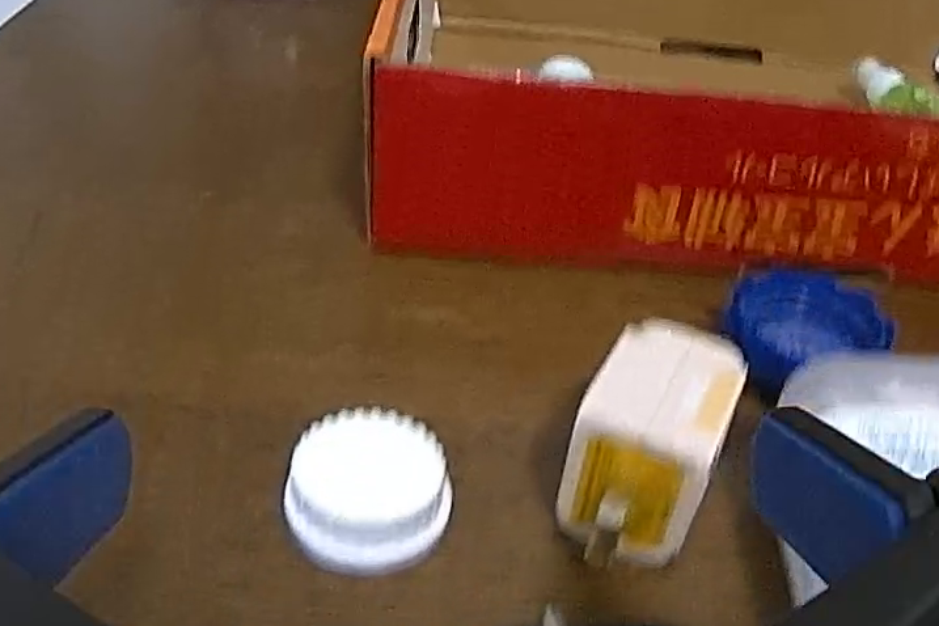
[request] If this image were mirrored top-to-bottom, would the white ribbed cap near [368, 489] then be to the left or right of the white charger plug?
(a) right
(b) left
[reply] (b) left
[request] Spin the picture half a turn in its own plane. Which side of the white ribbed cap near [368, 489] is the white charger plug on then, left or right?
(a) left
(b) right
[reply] (a) left
